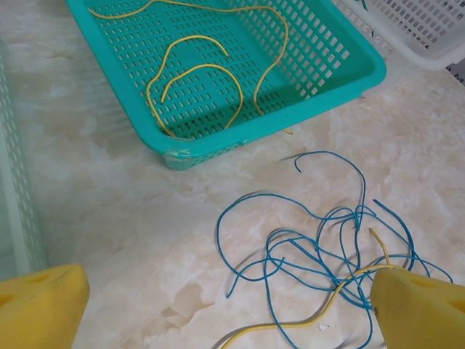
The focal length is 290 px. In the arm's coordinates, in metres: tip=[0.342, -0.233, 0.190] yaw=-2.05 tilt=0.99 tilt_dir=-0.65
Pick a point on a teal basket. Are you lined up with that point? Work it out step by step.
Teal basket: pixel (330, 65)
Spot straight below the gripper: (176, 314)
Error right in the image ≈ 0.143 m
Error up in the image ≈ 0.258 m
Image right, in the arm's axes = (cos(yaw), sin(yaw)) = (cos(-2.05), sin(-2.05)) = (-0.461, -0.887)
Image up, in the arm's axes = (-sin(yaw), cos(yaw)) = (0.887, -0.461)
Move = error right × image right + error up × image up = 0.143 × (-0.461, -0.887) + 0.258 × (0.887, -0.461) = (0.163, -0.246) m
Target = tip + move = (0.342, -0.233) + (0.163, -0.246) = (0.505, -0.479) m
Distance to move = √(0.163² + (-0.246)²) = 0.295 m
Lined up (within 0.02 m)? 0.295 ≥ 0.02, so no
